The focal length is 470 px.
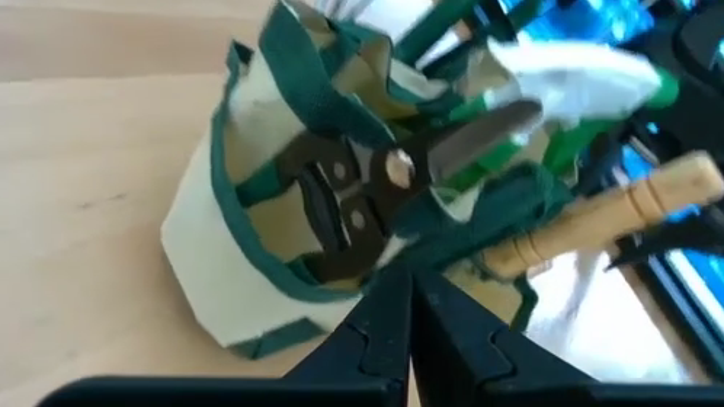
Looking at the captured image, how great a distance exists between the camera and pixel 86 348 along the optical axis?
7.70 inches

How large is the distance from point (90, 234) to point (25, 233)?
25 millimetres

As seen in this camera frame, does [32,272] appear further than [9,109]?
No

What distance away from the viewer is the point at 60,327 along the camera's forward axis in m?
0.193

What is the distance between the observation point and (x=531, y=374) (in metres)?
0.059

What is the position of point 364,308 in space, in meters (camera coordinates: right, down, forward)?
(0.000, 0.018, 0.079)

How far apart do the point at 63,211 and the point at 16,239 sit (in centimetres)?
2.2

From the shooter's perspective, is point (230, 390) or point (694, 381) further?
point (694, 381)

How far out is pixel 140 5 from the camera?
304 millimetres

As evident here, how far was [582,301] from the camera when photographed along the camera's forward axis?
0.452 meters

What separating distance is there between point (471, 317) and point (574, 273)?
443 mm

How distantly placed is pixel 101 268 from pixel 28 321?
1.38 inches

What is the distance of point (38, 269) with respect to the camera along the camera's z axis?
199 mm

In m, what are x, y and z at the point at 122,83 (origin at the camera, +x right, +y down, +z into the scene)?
(-0.137, -0.069, 0.268)

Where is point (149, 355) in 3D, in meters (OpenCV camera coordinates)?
(-0.095, 0.068, 0.208)

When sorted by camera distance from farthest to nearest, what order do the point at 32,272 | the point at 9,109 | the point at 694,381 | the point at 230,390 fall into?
the point at 694,381 → the point at 9,109 → the point at 32,272 → the point at 230,390

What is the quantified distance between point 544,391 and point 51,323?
0.691ft

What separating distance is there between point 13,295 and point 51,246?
0.084 feet

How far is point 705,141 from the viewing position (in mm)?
279

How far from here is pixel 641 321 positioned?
508 mm

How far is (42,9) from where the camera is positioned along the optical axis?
26.0 cm

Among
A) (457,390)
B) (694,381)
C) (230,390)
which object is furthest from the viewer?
(694,381)

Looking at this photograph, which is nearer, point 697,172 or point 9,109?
point 697,172
